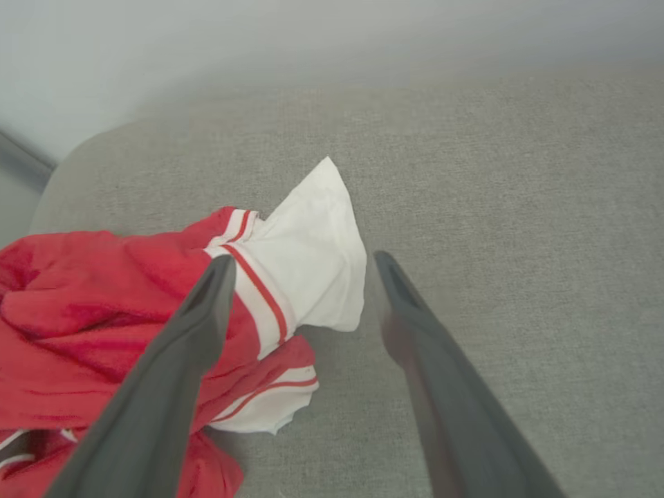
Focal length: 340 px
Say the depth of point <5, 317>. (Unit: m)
0.140 m
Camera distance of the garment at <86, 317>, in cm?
13.8 cm
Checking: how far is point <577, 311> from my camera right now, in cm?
19.8 cm
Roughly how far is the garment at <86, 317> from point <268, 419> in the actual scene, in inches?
4.1 in
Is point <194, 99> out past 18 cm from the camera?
yes
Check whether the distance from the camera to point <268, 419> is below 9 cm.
no
